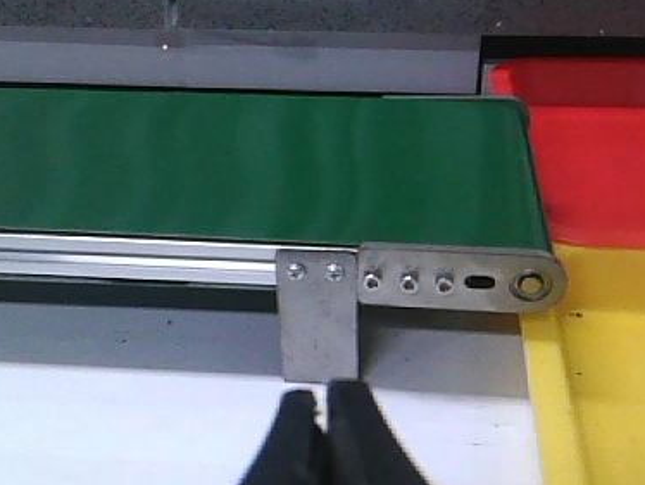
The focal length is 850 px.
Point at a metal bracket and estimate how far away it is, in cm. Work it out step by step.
Location: (316, 282)
Opposite edges: (280, 316), (356, 316)
Span in pixels = 356 − 280 = 76 px
Actual span ≈ 3.2 cm
Depth = focal length × actual span ÷ span in pixels = 850 × 3.2 ÷ 76 = 35.8 cm
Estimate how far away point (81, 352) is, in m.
0.40
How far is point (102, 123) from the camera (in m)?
0.45
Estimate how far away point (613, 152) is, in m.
0.55
